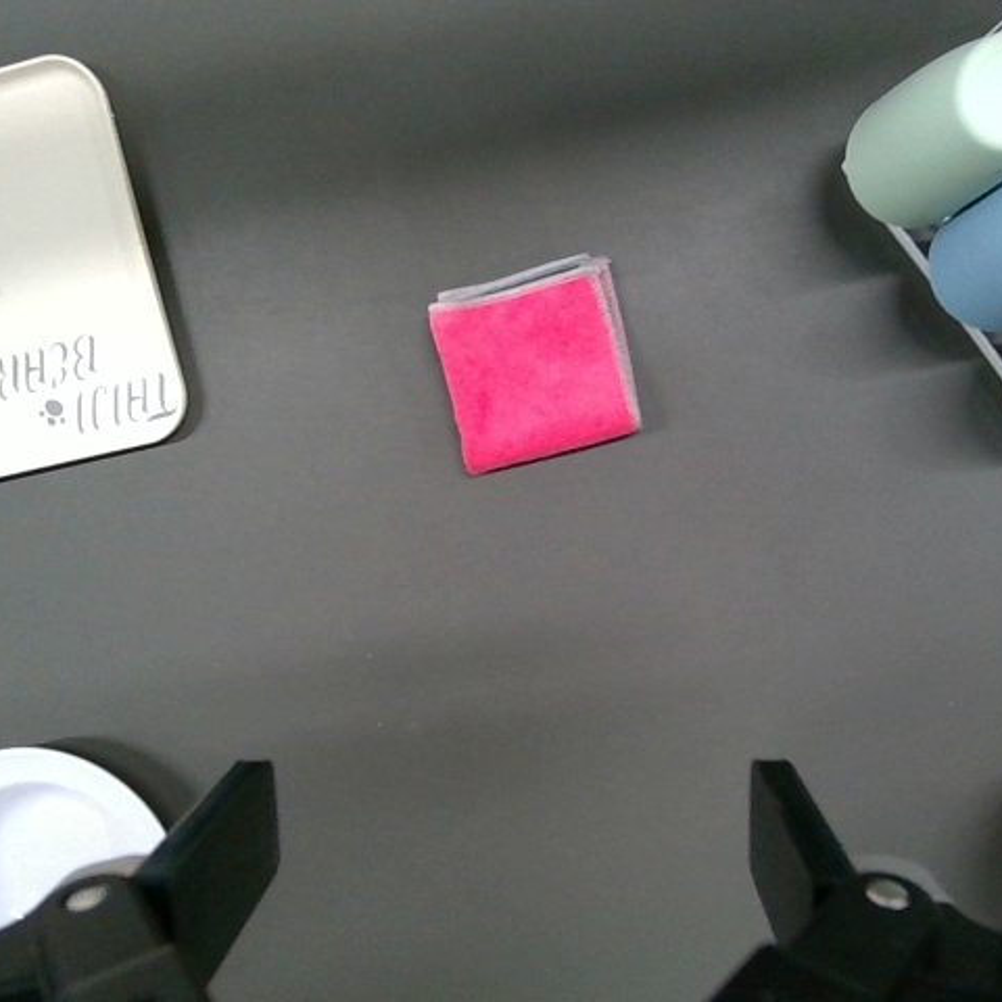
Before the grasp: does the red cloth at (533, 353) fit within a 20 centimeters grip aperture?
yes
How far would I have to move to get from the red cloth at (533, 353) to the white plate at (28, 355) in a straight line?
37.1 centimeters
How much distance separates the camera from the white plate at (28, 355)?
58.0 centimeters
Distance of the red cloth at (533, 353) from the lens?
53.0 centimeters
